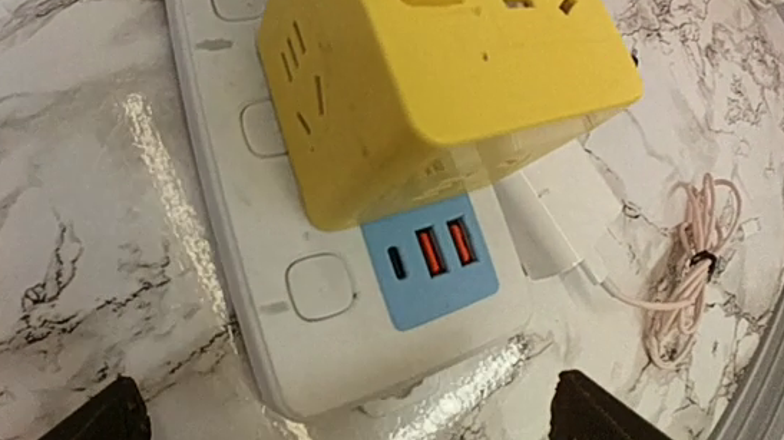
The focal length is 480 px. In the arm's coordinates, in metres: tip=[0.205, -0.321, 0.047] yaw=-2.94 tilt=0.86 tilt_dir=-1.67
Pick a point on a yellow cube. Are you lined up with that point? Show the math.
Yellow cube: pixel (450, 48)
Going straight down, the gripper lands at: (335, 403)
Offset right in the picture ≈ 0.001 m
Offset up in the picture ≈ 0.057 m
Picture right, in the arm's axes = (cos(yaw), sin(yaw)) = (cos(-2.94), sin(-2.94)) = (-0.980, -0.200)
Picture up, in the arm's axes = (-sin(yaw), cos(yaw)) = (0.200, -0.980)
Move = offset right × picture right + offset up × picture up = 0.001 × (-0.980, -0.200) + 0.057 × (0.200, -0.980) = (0.010, -0.056) m
New position = tip + move = (0.205, -0.321) + (0.010, -0.056) = (0.215, -0.377) m
Distance to move = √(0.010² + (-0.056)²) = 0.057 m
Lined up (within 0.02 m)? 0.057 ≥ 0.02, so no
